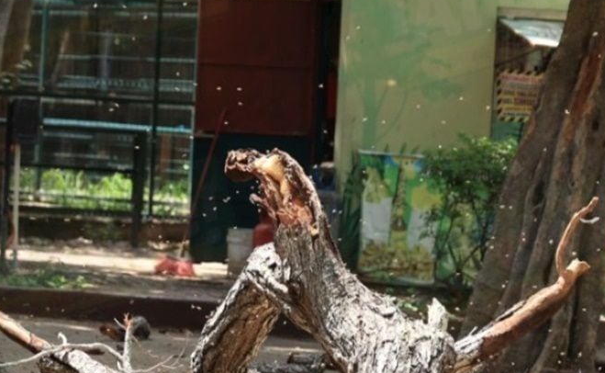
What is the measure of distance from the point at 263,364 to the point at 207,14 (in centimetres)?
1046

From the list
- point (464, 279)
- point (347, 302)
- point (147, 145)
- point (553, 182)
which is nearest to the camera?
point (347, 302)

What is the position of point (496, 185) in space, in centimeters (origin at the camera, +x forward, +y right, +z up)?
(2773, 146, 1)

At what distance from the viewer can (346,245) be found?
2947 cm

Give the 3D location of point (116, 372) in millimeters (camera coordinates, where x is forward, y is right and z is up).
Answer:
(18028, -913, -910)

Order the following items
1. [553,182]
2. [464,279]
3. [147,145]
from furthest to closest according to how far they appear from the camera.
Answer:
[147,145] > [464,279] > [553,182]

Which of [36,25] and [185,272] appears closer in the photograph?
[185,272]

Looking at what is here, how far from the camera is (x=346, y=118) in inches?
1171

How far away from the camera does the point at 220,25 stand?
103 feet

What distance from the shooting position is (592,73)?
22.6 meters

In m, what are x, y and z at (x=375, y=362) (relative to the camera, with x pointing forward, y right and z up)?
(15.23, 0.30, -0.73)

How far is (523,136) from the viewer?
77.0ft

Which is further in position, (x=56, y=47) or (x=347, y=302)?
(x=56, y=47)

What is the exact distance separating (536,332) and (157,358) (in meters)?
2.33

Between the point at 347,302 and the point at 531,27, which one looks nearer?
the point at 347,302

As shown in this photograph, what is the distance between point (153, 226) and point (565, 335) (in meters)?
14.2

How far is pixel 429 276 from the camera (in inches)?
1138

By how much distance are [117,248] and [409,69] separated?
20.4 feet

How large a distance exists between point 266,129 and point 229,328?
14.9 m

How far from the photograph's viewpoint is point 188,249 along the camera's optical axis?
32.1 metres

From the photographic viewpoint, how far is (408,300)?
2729 centimetres

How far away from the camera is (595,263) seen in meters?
22.7

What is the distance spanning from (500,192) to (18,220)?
1097 cm
